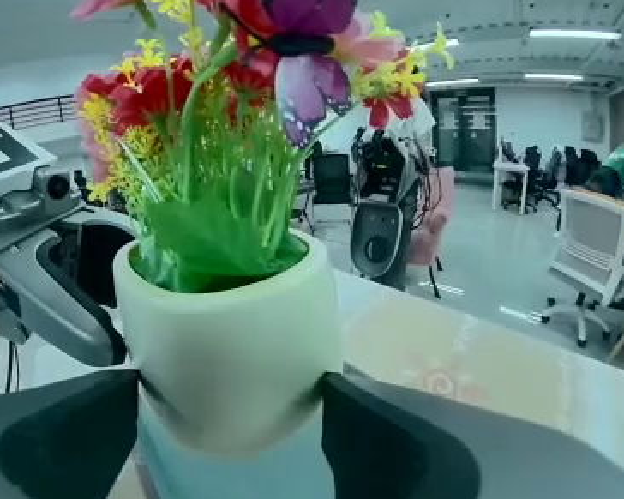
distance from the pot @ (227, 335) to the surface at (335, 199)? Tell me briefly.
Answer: 136.4 inches
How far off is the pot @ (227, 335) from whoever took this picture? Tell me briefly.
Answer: Close to 2.7 inches.
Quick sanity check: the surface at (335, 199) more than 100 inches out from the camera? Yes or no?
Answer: Yes.
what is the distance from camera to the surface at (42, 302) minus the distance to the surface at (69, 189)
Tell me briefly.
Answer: I'd say -2.1 inches.
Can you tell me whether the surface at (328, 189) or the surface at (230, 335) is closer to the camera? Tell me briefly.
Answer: That's the surface at (230, 335).
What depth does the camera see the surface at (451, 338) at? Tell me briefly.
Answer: 15.2 inches, roughly.
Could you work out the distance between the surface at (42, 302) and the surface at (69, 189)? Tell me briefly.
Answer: 4.0 inches
